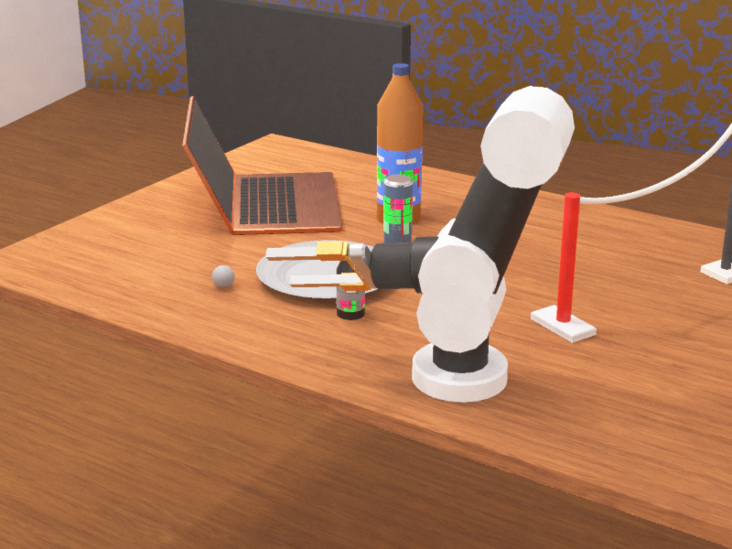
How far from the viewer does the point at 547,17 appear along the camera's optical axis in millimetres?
5257

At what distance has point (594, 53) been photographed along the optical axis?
524.8 cm

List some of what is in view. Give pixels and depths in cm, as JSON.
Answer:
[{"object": "can", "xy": [398, 209], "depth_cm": 228.3}, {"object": "ball", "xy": [222, 276], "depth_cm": 214.0}]

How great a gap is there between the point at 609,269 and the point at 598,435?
580 millimetres

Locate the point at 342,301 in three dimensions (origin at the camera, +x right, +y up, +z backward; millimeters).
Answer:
(-39, -45, -2041)

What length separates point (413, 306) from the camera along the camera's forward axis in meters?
2.097

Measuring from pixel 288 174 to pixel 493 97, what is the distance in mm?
2961

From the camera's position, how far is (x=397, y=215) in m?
2.288

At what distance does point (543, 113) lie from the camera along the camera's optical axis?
5.319 ft

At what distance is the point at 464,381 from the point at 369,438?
1.425m

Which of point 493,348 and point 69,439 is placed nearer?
point 493,348

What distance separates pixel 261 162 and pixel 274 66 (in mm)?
1283

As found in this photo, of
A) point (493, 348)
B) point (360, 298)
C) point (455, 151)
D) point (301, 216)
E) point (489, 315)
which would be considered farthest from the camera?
point (455, 151)

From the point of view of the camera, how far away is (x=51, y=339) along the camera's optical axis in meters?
3.686

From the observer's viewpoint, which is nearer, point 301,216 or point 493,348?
point 493,348

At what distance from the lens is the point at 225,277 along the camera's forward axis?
2141 mm

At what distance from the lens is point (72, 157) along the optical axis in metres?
5.201

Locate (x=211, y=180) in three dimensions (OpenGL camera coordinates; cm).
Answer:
(-29.7, 18.1, -238.0)
